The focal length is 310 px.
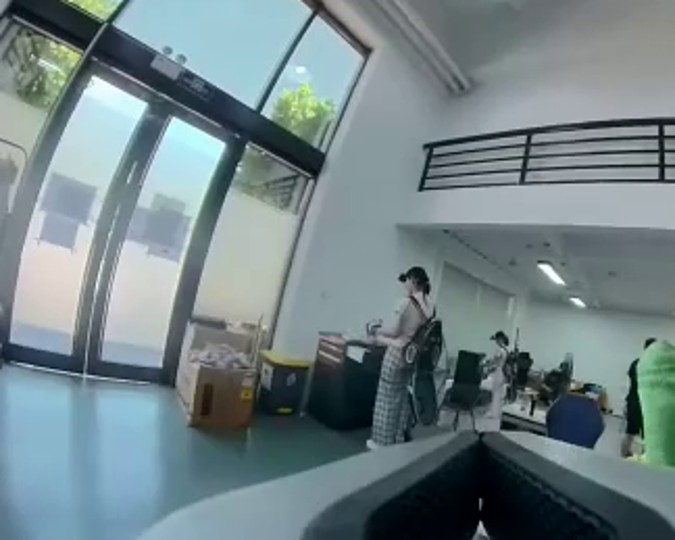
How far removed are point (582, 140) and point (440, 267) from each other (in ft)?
9.19

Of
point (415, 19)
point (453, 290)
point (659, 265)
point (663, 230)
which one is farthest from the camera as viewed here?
point (453, 290)

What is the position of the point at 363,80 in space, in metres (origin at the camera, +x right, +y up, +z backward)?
(0.185, 2.420, -3.808)

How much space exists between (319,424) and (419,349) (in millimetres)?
1286

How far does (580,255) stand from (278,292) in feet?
12.98

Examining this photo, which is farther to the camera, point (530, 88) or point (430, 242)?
point (430, 242)

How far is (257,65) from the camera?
3.22 meters

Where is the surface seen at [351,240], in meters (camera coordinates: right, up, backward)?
(0.151, 0.346, -3.832)

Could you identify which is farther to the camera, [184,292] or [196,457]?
[184,292]

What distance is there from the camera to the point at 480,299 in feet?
18.81

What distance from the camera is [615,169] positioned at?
2.21m

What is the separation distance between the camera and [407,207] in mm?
4146

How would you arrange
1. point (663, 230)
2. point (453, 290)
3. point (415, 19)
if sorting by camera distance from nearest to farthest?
point (663, 230) < point (415, 19) < point (453, 290)

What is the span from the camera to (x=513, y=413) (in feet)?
7.99

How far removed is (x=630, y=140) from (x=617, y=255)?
157.5 cm

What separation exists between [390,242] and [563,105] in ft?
9.27

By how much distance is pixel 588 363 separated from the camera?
15.067 feet

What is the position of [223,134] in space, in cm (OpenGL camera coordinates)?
(-117.9, 130.4, -317.6)

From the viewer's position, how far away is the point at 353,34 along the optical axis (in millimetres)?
3782

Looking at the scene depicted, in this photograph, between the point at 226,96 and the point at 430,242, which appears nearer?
the point at 226,96

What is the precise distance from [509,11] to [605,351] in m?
6.30

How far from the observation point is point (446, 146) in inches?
161.30

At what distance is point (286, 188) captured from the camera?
3.69 m
